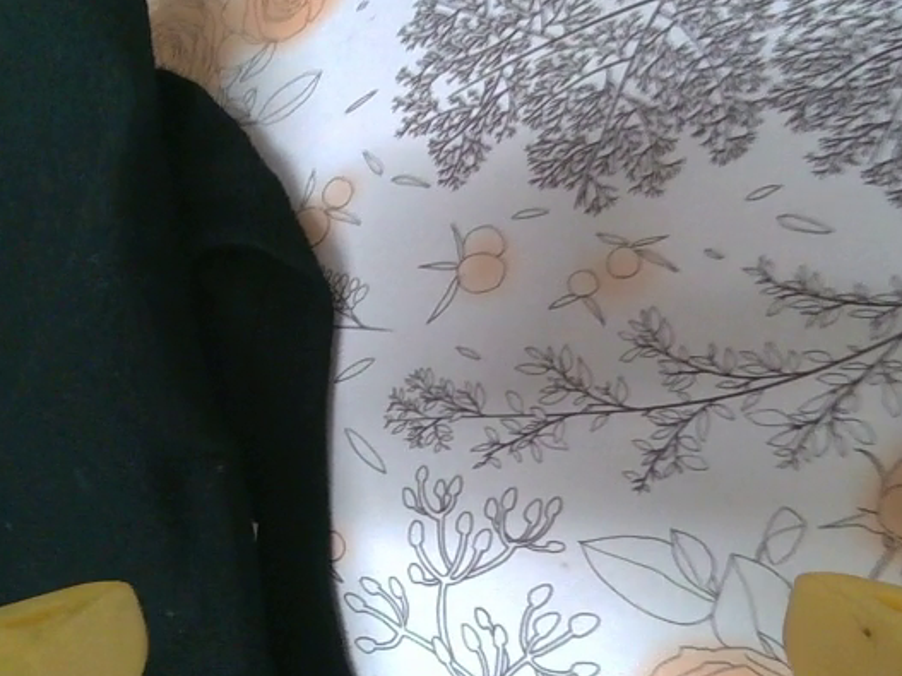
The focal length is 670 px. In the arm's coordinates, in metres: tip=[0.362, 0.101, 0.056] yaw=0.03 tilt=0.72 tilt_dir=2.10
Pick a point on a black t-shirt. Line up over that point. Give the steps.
Black t-shirt: pixel (76, 373)
Going straight down, the gripper lands at: (548, 570)
Error right in the picture ≈ -0.096 m
Error up in the picture ≈ 0.042 m
Picture right, in the arm's axes = (cos(yaw), sin(yaw)) = (cos(0.03), sin(0.03)) = (1.000, 0.030)
Picture up, in the arm's axes = (-sin(yaw), cos(yaw)) = (-0.030, 1.000)
Move = error right × picture right + error up × picture up = -0.096 × (1.000, 0.030) + 0.042 × (-0.030, 1.000) = (-0.097, 0.039) m
New position = tip + move = (0.362, 0.101) + (-0.097, 0.039) = (0.265, 0.140) m
Length of the move = √((-0.097)² + 0.039²) = 0.105 m
Lined up before moving (within 0.02 m)? 0.105 ≥ 0.02, so no
